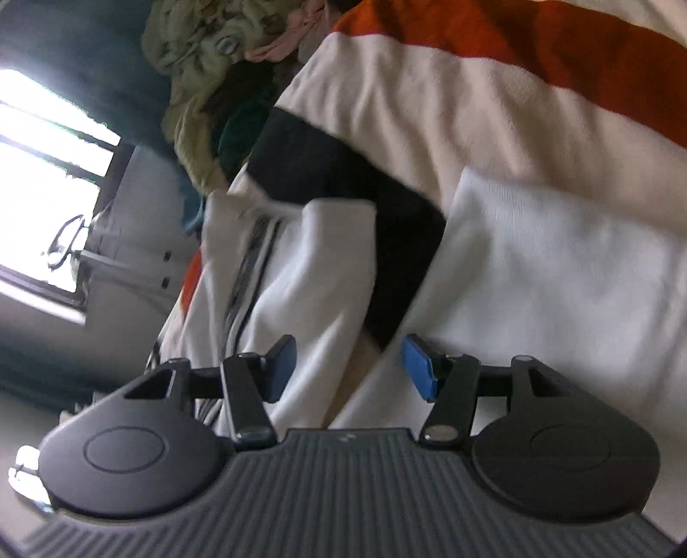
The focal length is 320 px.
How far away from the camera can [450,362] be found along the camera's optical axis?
9.6 cm

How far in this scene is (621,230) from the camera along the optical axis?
3.95 inches

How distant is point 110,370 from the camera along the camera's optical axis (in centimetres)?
146.1

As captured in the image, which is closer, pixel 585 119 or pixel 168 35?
pixel 585 119

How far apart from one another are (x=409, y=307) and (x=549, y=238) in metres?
0.083

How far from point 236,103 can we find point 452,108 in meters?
0.899

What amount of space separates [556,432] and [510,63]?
206 millimetres

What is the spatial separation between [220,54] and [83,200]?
1088mm

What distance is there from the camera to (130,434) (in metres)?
0.048

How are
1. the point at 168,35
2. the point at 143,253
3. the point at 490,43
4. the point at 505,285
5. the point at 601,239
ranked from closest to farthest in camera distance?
1. the point at 601,239
2. the point at 505,285
3. the point at 490,43
4. the point at 168,35
5. the point at 143,253

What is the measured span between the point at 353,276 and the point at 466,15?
229 millimetres

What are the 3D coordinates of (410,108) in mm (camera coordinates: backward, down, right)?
(-214, -118, 45)

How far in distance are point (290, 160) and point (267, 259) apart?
99 mm

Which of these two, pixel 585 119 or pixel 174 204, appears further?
pixel 174 204

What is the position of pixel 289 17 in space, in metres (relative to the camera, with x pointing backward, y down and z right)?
(-0.738, -0.756, -0.182)

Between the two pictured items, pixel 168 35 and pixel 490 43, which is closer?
pixel 490 43

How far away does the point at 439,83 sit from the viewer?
199 millimetres

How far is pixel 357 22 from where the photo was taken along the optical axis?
0.283m

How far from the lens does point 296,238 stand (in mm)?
259

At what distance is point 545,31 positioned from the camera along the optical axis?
0.458 ft

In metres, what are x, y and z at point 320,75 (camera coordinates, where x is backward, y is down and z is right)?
(-0.298, -0.205, -0.031)

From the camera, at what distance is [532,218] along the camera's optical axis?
0.424ft

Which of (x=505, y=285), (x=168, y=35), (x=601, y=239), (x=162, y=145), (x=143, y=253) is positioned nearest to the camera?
(x=601, y=239)
